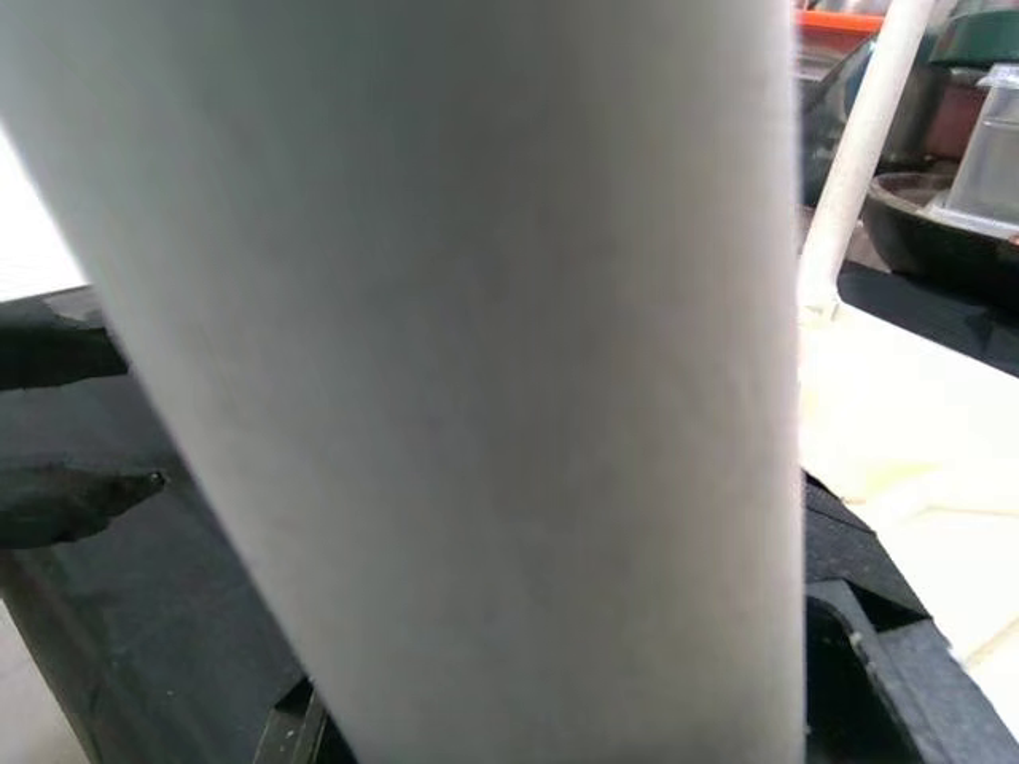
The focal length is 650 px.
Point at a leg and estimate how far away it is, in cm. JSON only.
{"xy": [480, 366], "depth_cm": 4.8}
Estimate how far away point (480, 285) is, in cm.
4.6
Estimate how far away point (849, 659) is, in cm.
6.0
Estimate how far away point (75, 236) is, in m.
0.050
